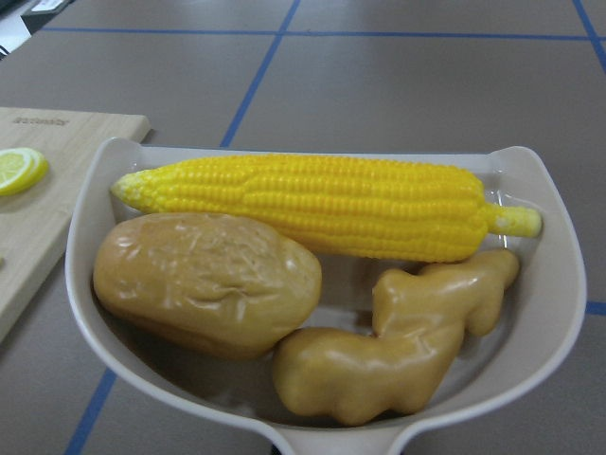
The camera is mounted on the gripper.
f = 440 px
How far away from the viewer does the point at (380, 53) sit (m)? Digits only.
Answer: 0.555
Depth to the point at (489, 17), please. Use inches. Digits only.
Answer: 23.5
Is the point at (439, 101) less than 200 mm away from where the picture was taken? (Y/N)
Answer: N
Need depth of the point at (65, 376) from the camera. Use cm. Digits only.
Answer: 30.1
